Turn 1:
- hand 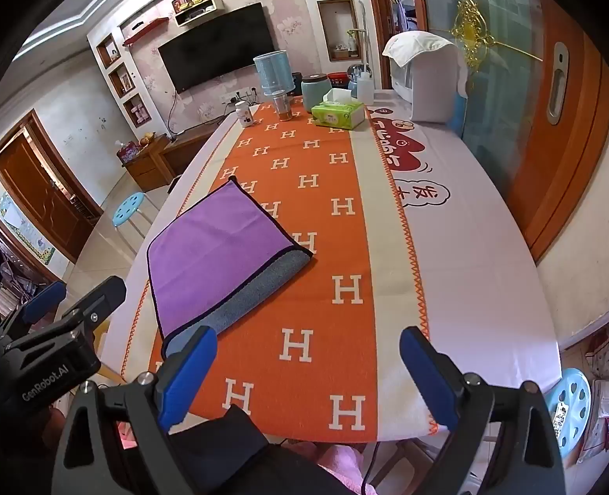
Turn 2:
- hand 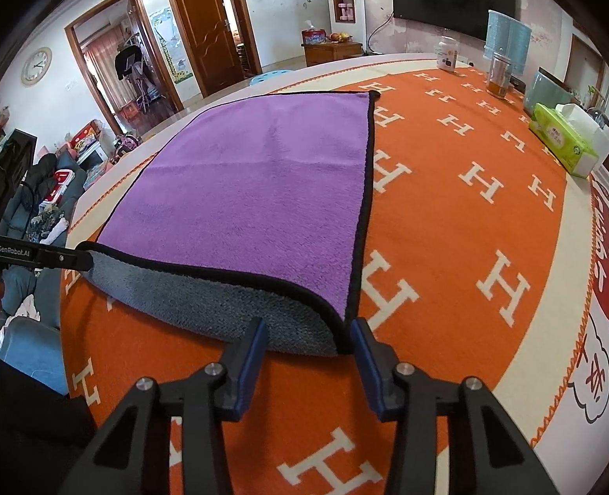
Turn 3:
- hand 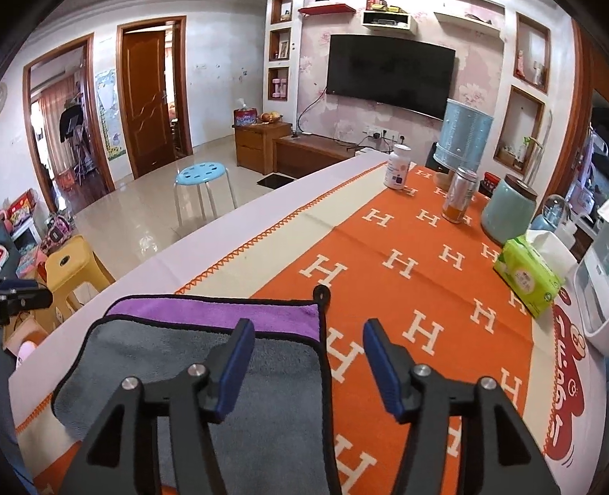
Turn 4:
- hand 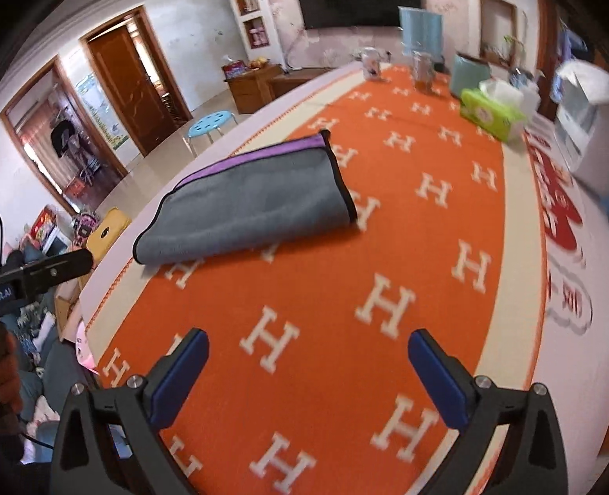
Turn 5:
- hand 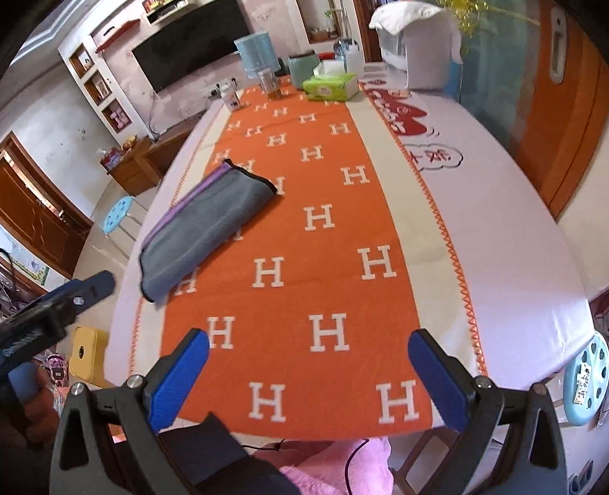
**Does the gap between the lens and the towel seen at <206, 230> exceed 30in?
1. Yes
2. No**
2

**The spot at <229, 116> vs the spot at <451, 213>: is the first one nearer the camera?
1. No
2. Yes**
1

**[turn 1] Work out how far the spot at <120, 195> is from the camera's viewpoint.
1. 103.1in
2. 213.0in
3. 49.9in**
1

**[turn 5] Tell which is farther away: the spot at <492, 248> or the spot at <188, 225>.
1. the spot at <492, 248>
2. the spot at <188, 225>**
2

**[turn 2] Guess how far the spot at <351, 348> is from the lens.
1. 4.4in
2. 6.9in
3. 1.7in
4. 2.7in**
1

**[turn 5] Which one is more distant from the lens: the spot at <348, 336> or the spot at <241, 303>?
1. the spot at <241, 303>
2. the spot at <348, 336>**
1

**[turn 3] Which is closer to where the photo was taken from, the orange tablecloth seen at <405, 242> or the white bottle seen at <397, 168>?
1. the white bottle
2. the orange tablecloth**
2

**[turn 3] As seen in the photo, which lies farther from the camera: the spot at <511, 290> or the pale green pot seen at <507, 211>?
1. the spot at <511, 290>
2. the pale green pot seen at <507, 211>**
2

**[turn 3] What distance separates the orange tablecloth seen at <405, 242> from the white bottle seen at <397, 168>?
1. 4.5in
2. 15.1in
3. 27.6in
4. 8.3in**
4

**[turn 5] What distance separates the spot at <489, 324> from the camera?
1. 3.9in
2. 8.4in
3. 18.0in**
2

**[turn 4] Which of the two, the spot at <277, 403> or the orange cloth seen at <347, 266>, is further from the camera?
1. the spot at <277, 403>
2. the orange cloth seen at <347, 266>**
2

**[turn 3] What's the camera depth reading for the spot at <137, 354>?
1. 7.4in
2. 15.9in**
1

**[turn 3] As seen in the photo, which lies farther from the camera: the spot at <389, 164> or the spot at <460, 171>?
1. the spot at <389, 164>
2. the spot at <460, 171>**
1

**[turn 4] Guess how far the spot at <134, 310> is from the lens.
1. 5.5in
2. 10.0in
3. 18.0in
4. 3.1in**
2

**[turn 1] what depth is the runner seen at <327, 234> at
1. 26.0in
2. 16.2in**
2

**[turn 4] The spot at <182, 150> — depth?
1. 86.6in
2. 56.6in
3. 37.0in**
1

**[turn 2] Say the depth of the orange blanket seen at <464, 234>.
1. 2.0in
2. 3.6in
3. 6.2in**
3

